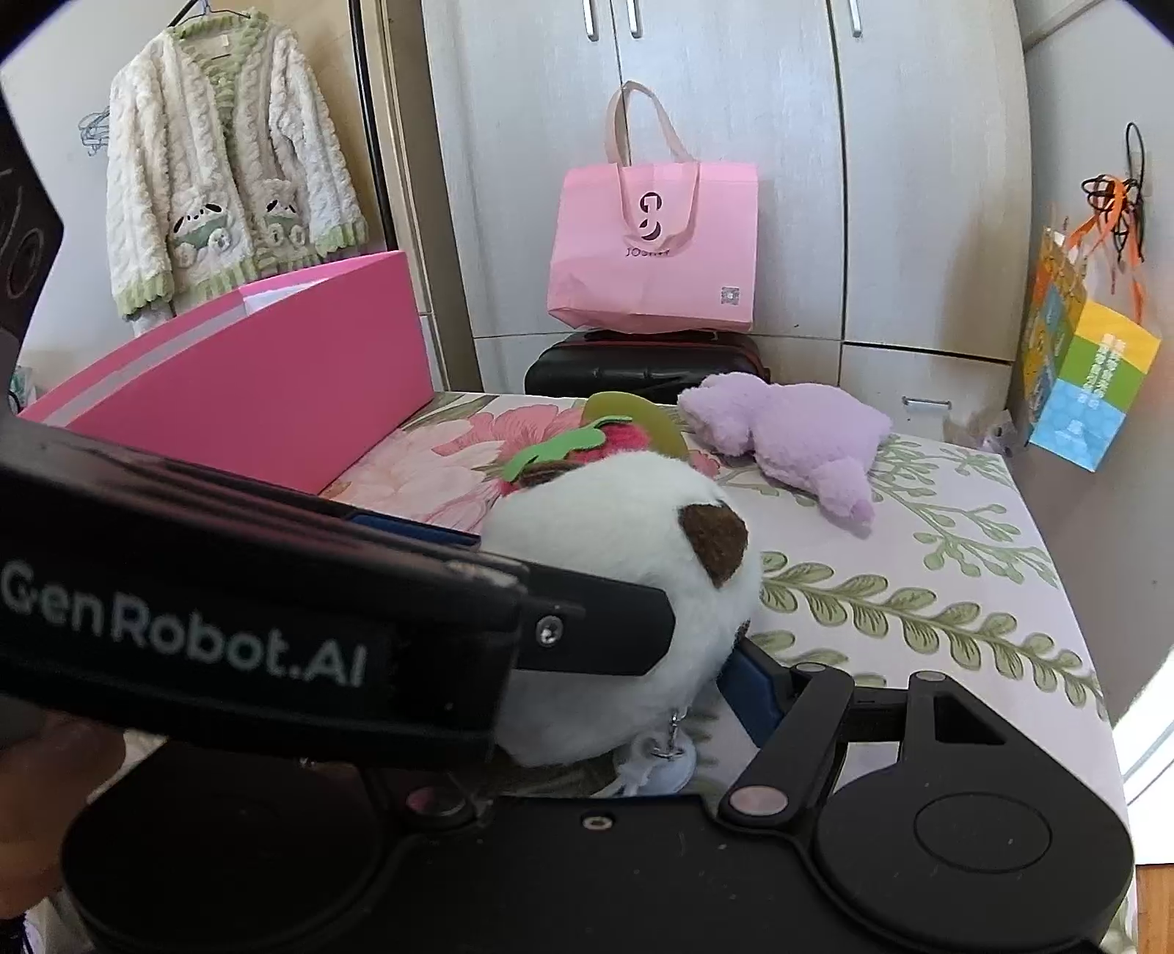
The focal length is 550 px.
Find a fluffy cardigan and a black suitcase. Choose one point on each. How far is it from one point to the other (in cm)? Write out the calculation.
Fluffy cardigan: at (230, 187), depth ≈ 70.8 cm
Black suitcase: at (650, 365), depth ≈ 76.1 cm
Offset in the image plane ≈ 86.1 cm
Depth offset = 76.1 - 70.8 = 5.3 cm
Straight-line distance = √(offset in the image plane² + depth offset²) = √(86.1² + 5.3²) = 86.3 cm
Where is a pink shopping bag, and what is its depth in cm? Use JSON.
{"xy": [654, 246], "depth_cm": 72.9}
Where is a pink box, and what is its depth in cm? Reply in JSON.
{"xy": [283, 379], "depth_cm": 24.2}
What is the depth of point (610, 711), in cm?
11.1
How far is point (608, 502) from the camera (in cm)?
11.0
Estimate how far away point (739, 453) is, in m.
0.26
